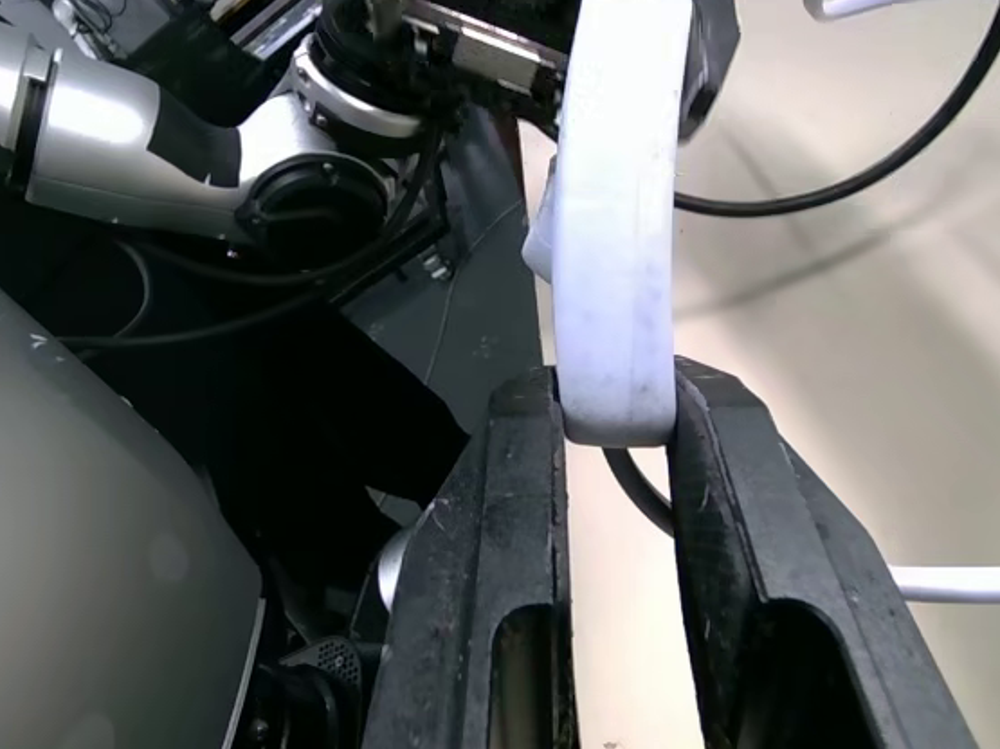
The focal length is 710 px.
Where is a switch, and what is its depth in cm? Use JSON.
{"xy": [615, 213], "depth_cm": 8.3}
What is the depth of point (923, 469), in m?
0.20
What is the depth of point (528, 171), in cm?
41.6
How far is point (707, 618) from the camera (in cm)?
6.8
